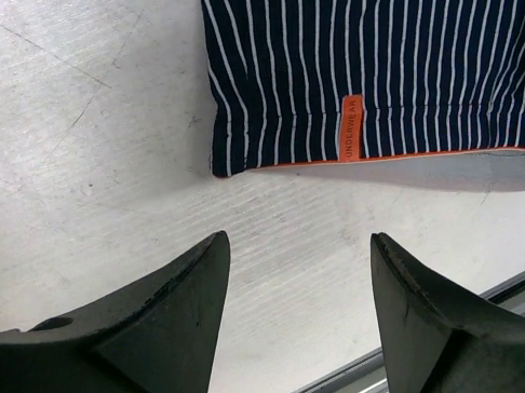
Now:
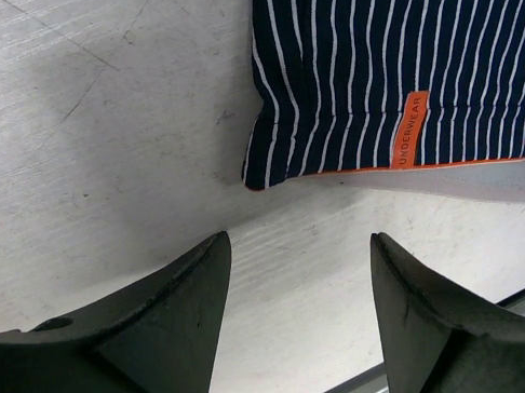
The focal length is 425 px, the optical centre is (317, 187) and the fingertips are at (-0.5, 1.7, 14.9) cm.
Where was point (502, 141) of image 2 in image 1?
[440, 136]
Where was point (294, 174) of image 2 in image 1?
[252, 165]
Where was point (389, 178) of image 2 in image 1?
[340, 170]
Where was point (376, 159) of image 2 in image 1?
[324, 153]
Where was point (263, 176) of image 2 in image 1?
[224, 165]
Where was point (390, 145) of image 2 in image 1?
[335, 141]
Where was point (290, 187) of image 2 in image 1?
[254, 179]
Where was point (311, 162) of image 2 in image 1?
[266, 155]
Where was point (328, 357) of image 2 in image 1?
[314, 343]
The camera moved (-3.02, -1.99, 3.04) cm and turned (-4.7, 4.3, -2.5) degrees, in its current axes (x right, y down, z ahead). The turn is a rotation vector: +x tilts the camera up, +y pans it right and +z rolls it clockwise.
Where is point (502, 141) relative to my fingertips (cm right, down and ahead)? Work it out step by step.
Match in image 1: (440, 136)
Lens distortion: small
Corrected for the turn = (440, 136) rotated by (4.7, -4.3, 2.5) degrees = (410, 106)
Disparity in x = 410 - 502 = -92 px
Pixels from centre = 410 - 317 = 93 px
Depth = (focal length × move right - pixels from centre × move ahead) / disparity = (425 × (-3.02) - 93 × 3.04) / (-92) = (-1283.5 - 282.72) / (-92) = -1566.22 / (-92) = 17.0 cm
Right of the camera = (x - centre x) × depth / focal length = (502 - 317) × 17.0 / 425 = 7.4 cm
Down from the camera = (y - centre y) × depth / focal length = (141 - 187) × 17.0 / 425 = -1.8 cm
Offset = (right, down, depth) - fingertips = (7.4, -1.8, 17.0) - (-0.5, 1.7, 14.9) = (7.9, -3.5, 2.1) cm
Between the fingers? no
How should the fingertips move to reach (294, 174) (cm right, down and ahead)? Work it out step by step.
Match in image 1: (252, 165)
Lens distortion: small
Corrected for the turn = (252, 165) rotated by (4.7, -4.3, 2.5) degrees = (220, 126)
Disparity in x = 220 - 294 = -74 px
Pixels from centre = 220 - 317 = -97 px
Depth = (focal length × move right - pixels from centre × move ahead) / disparity = (425 × (-3.02) - (-97) × 3.04) / (-74) = (-1283.5 - (-294.88)) / (-74) = -988.62 / (-74) = 13.4 cm
Right of the camera = (x - centre x) × depth / focal length = (294 - 317) × 13.4 / 425 = -0.7 cm
Down from the camera = (y - centre y) × depth / focal length = (174 - 187) × 13.4 / 425 = -0.4 cm
Offset = (right, down, depth) - fingertips = (-0.7, -0.4, 13.4) - (-0.5, 1.7, 14.9) = (-0.2, -2.1, -1.5) cm
Between the fingers? no
